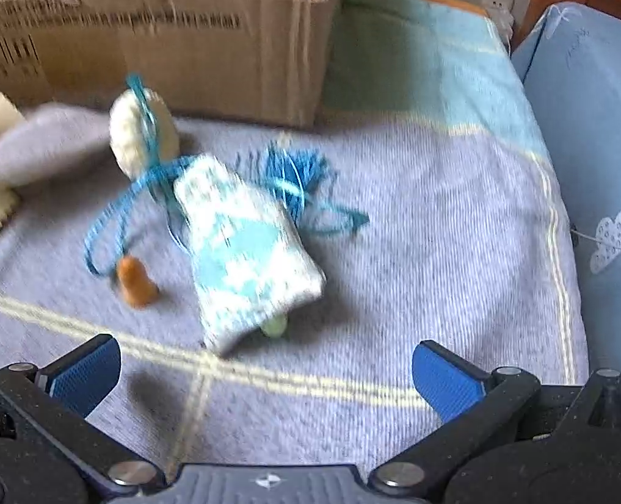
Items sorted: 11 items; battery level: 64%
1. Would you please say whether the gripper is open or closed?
It is open.
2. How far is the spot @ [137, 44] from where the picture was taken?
Looks like 7.5 inches.
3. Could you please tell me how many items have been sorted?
11 items.
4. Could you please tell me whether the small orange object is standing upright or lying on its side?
The small orange object is standing upright.
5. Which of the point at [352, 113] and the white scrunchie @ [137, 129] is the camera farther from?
The point at [352, 113], it's more distant.
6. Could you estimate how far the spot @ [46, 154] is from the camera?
It's about 6.7 inches away.
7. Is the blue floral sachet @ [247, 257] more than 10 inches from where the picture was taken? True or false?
False
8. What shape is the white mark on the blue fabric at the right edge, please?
A heart shape.
